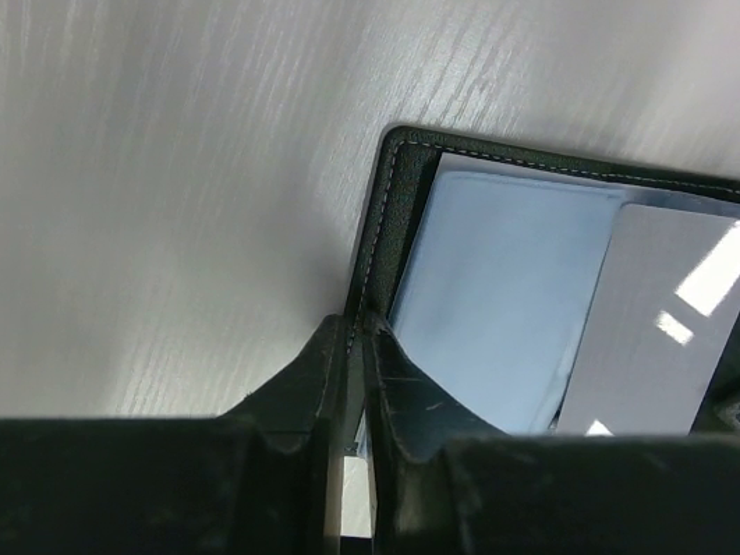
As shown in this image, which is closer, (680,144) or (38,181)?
(38,181)

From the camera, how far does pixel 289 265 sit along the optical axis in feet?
0.451

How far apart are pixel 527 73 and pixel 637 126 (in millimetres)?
36

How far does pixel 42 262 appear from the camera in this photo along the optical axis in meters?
0.123

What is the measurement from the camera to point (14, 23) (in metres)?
0.098

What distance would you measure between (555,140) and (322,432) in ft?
0.326

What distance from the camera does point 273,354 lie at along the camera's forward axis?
0.493ft

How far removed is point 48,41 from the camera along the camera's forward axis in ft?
0.331

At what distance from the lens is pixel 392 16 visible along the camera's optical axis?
113 mm

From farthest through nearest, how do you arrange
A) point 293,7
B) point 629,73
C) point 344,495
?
1. point 344,495
2. point 629,73
3. point 293,7

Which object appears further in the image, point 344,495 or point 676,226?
point 344,495

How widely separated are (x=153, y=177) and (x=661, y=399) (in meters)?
0.165

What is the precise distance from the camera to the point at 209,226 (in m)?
0.127

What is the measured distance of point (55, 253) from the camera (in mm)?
122

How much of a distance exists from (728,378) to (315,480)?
170mm

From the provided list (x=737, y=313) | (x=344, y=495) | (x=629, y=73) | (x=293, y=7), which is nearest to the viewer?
(x=293, y=7)

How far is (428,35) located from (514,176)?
40 mm

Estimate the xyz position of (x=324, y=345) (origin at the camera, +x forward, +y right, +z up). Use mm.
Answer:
(116, -10, -14)

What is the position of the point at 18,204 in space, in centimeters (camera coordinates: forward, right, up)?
(11.5, -7.7, 1.6)

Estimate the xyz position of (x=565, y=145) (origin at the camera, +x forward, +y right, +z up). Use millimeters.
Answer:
(138, 49, 33)

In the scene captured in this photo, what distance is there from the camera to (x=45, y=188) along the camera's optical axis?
11.4cm

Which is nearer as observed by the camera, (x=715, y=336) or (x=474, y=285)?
(x=474, y=285)

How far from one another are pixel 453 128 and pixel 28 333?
11.5cm
